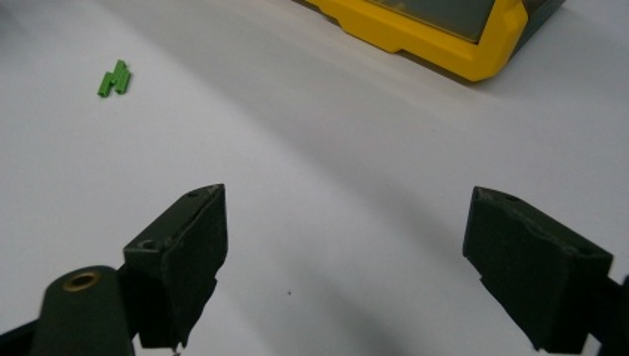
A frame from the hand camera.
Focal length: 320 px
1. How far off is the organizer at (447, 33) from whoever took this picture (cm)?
22.1
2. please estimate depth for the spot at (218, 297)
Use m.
0.158
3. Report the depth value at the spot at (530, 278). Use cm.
7.3
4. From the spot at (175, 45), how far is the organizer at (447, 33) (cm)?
22.1
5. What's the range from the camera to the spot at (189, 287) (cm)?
7.3
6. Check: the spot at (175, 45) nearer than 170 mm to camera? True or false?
false
